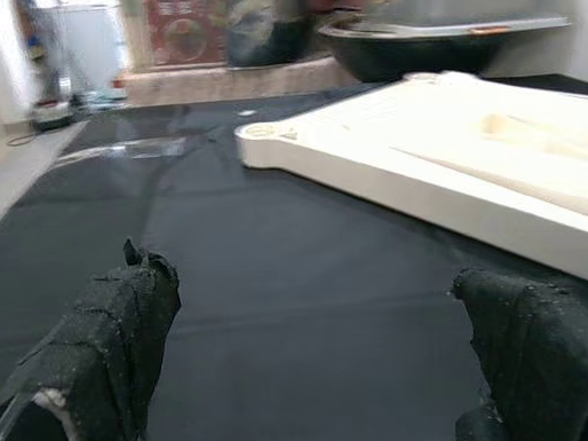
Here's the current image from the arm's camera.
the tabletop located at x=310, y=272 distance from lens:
334 millimeters
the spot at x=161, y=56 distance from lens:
1038 millimeters
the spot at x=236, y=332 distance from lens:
282 millimeters
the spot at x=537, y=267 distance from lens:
333 millimeters
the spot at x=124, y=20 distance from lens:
1023 millimeters
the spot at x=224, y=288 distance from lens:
322 millimeters
